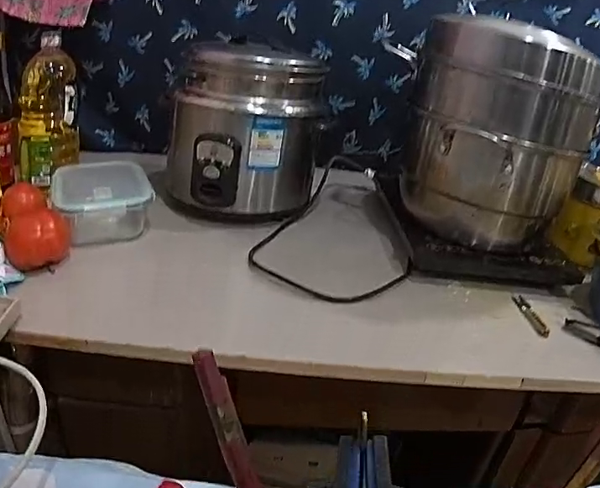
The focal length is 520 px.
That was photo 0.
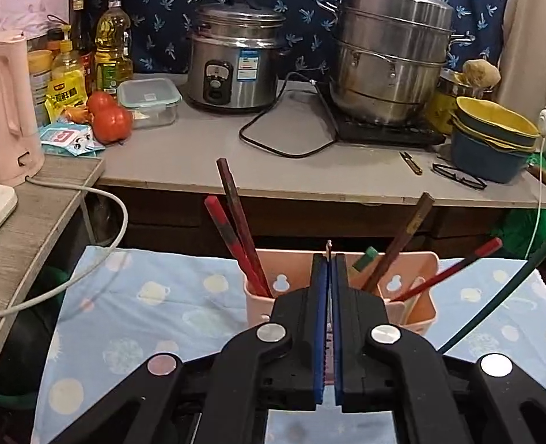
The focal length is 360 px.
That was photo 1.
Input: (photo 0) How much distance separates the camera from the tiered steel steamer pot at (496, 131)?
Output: ~0.623 meters
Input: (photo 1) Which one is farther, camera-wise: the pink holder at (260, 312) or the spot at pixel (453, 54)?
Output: the spot at pixel (453, 54)
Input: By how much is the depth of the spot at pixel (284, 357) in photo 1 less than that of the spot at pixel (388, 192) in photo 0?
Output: 0.807 meters
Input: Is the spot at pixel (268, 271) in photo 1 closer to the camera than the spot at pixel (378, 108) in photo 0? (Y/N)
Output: Y
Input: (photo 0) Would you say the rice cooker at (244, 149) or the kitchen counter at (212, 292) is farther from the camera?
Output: the rice cooker
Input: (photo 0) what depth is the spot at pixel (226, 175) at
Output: ~0.730 meters
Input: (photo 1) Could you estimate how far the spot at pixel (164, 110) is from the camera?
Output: ~0.740 meters
